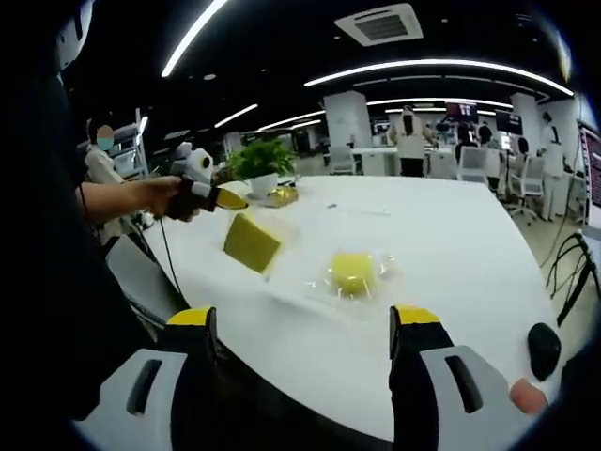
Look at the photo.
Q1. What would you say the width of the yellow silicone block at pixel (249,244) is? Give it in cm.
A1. 8.2 cm

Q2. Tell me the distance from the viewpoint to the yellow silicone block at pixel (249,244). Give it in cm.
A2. 29.8 cm

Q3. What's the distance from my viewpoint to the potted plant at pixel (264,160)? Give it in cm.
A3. 94.2 cm

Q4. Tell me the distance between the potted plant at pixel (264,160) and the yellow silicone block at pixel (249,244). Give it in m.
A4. 0.739 m

